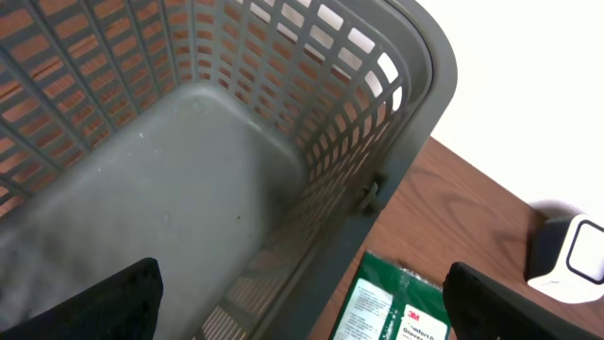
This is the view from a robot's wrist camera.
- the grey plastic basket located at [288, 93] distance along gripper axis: 31 cm
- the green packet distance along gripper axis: 21 cm
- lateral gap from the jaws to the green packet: Right 12 cm
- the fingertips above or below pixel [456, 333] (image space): Above
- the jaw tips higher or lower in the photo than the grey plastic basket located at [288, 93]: Lower
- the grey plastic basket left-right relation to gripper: Left
